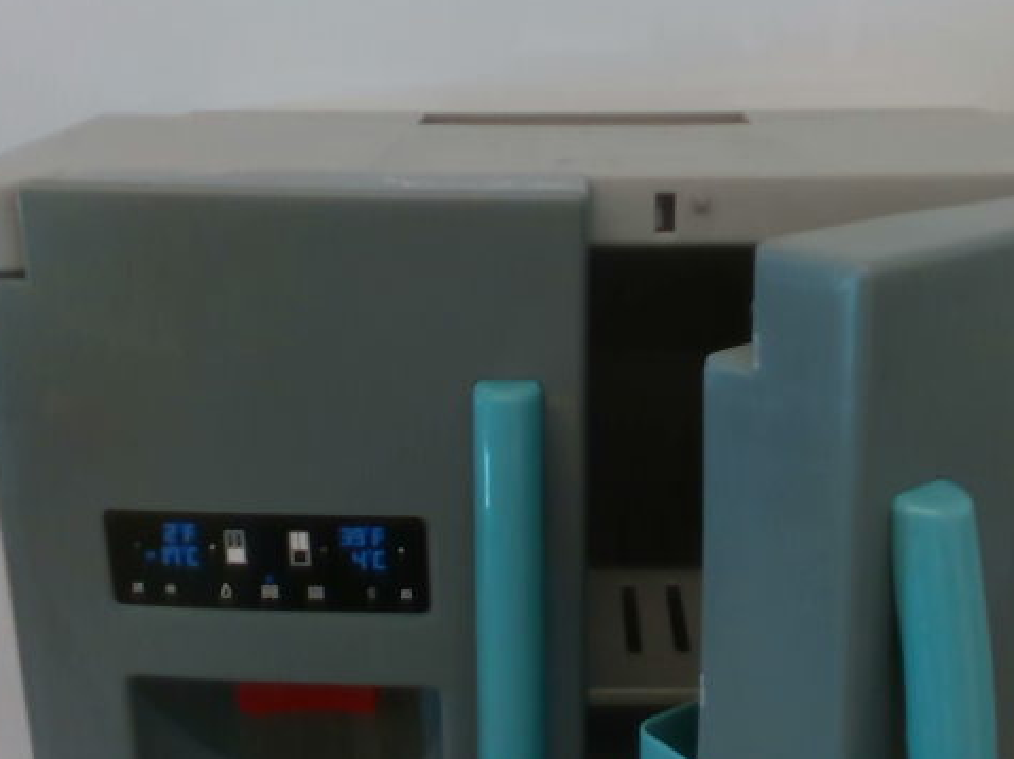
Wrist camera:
If someone named the wrong side of the red bar for the upright teal handle from the camera's view, which side would a correction say: left or right?
Answer:
Right.
To centre the red bar by extending the frame, which side should I extend, right or left?
Answer:
Left.
